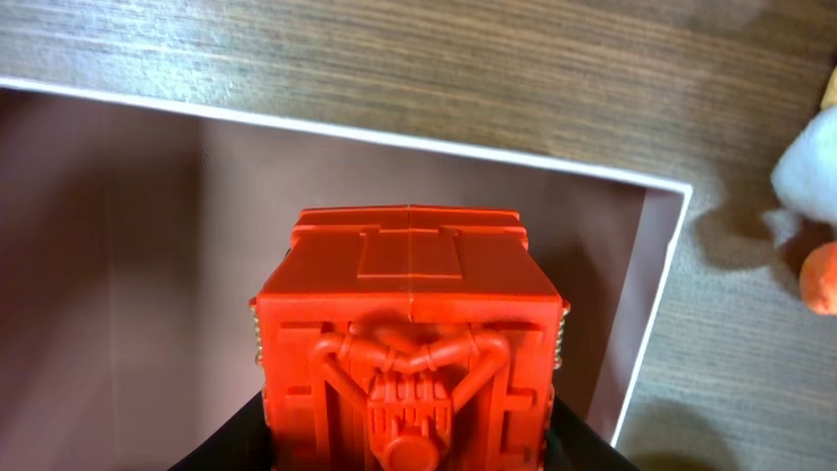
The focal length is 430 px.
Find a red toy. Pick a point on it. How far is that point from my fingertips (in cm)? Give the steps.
Where the fingertips would meet: pixel (413, 390), depth ≈ 9.5 cm
Red toy: pixel (411, 306), depth ≈ 6.3 cm
Forward = object depth - fingertip depth = 6.3 - 9.5 = -3.2 cm
Right of the fingertips ≈ 0.0 cm
Down from the fingertips ≈ -2.4 cm
Total distance = sqrt(forward^2 + right^2 + down^2) = sqrt((-3.2)^2 + 0.0^2 + (-2.4)^2) = 4.0 cm
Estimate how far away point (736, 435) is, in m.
0.211
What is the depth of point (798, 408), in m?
0.208
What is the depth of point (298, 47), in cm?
17.0
